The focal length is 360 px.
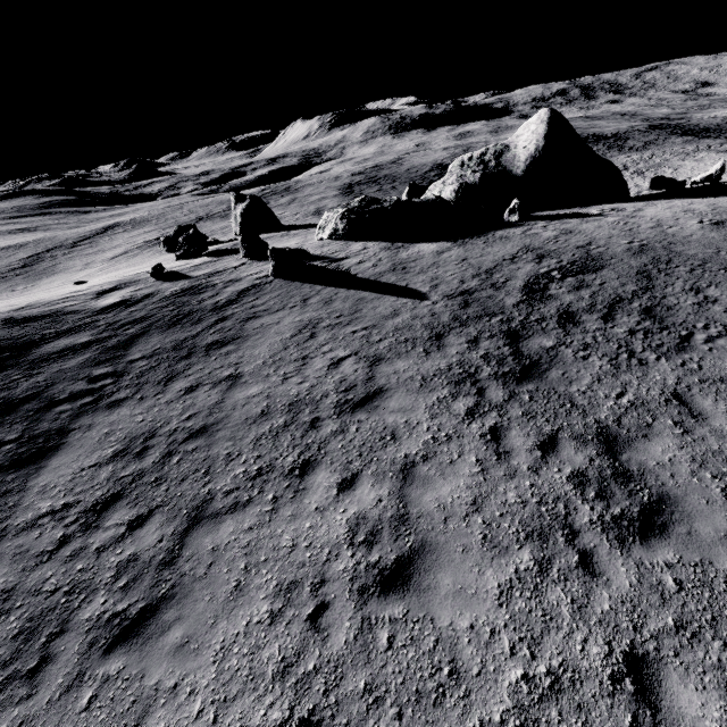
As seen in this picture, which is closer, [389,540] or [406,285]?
[389,540]

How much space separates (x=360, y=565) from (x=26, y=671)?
16.5 ft

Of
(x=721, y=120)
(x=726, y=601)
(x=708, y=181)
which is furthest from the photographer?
(x=721, y=120)

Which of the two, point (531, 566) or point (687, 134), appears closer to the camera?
point (531, 566)

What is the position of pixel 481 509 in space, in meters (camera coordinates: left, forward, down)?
(-2.08, 6.44, 2.59)

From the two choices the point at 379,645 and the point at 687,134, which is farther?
the point at 687,134

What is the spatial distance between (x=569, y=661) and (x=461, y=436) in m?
3.94

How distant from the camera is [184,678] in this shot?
499 centimetres

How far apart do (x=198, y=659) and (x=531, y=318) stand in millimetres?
11289

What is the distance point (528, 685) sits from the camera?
4.46 m

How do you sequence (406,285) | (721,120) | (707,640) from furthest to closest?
1. (721,120)
2. (406,285)
3. (707,640)

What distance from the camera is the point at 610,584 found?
5.22 meters

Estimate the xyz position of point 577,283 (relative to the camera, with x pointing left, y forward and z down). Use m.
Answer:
(-7.60, 12.90, -2.84)

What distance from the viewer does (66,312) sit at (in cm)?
1606

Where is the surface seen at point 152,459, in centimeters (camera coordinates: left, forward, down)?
(486, 838, 221)

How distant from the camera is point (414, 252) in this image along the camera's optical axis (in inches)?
695

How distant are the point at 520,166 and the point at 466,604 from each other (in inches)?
1151

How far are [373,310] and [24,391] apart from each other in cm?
1108

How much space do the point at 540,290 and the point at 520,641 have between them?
36.1ft

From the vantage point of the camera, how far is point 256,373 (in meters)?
10.7

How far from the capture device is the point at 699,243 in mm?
14312

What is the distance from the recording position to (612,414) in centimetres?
781

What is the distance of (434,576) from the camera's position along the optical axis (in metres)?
5.63
